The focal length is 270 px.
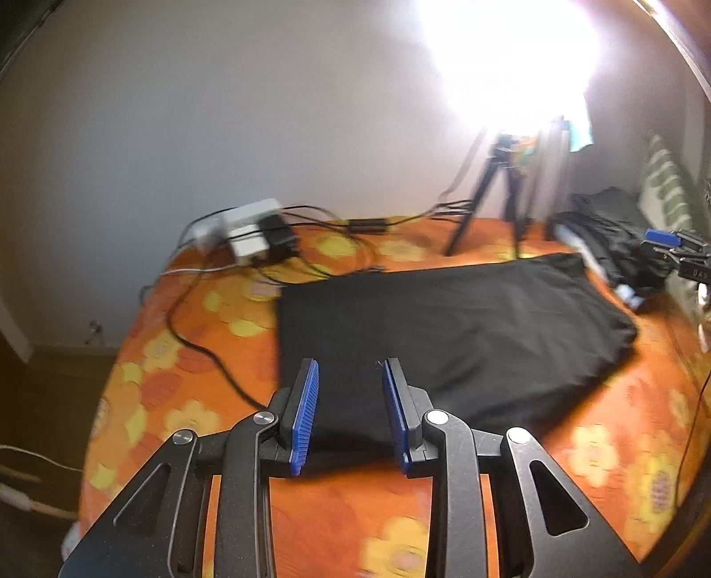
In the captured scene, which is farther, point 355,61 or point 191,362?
point 355,61

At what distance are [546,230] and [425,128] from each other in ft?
1.058

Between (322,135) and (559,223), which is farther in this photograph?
(559,223)

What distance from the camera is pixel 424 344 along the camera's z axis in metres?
0.262

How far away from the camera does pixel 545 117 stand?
297 mm

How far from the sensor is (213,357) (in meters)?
0.262

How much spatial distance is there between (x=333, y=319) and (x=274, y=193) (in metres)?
0.267

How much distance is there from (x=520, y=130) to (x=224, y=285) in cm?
56.4

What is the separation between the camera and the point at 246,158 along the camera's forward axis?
1.257 ft

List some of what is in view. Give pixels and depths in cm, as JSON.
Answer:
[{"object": "white power strip", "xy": [249, 227], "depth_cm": 37.6}, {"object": "black pants", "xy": [445, 338], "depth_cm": 26.5}, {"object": "orange flowered sheet", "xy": [356, 511], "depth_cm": 15.1}]

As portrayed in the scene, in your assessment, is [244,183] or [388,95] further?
[244,183]

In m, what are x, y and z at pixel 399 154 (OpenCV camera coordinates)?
(0.084, -0.241, 0.414)

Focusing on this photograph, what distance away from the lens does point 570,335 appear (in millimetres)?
252

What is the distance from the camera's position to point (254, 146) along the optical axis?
0.373 m

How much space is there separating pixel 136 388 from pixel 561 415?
437mm

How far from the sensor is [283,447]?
0.067m

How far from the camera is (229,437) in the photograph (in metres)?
0.065

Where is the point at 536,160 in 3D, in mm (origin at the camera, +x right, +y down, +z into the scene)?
(332, -242, 357)
